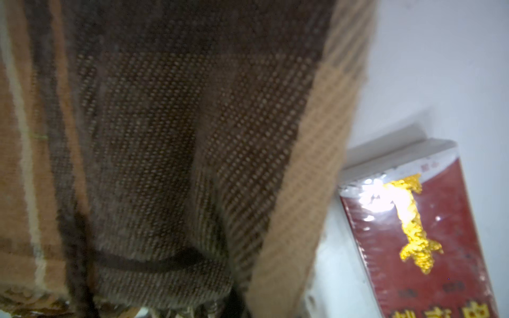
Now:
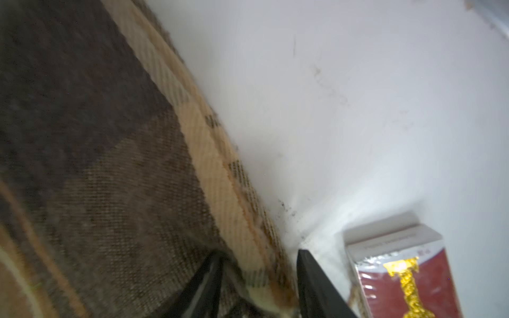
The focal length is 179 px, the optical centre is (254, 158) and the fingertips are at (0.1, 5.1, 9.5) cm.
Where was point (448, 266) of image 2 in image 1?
[462, 182]
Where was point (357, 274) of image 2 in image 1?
[343, 203]
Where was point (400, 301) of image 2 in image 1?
[397, 232]
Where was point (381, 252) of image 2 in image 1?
[373, 172]
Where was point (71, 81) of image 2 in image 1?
out of view
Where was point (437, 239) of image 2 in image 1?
[448, 147]
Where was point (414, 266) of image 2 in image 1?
[415, 185]
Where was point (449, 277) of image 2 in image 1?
[463, 196]
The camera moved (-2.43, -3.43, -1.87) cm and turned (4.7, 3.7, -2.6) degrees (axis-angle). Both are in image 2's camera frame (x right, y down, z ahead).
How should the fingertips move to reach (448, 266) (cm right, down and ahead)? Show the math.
Match in image 1: (462, 182)
Lens distortion: small, but non-square pixels can throw off triangulation
Estimated depth ~ 9.4 cm
Right of the camera ~ 10.2 cm
Down from the camera ~ 5.3 cm
From the fingertips = (right, down, depth) - fingertips = (10.2, 5.3, 9.4) - (0.1, 5.1, 9.5) = (10.1, 0.2, -0.1) cm
Between the fingers? no
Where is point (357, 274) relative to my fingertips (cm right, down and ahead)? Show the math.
Match in image 1: (343, 203)
Lens distortion: small, but non-square pixels can throw off triangulation
Estimated depth ~ 10.1 cm
Right of the camera ~ 5.9 cm
Down from the camera ~ 6.2 cm
From the fingertips = (right, down, depth) - fingertips = (5.9, 6.2, 10.1) - (0.1, 5.1, 9.5) = (5.8, 1.1, 0.6) cm
Between the fingers? no
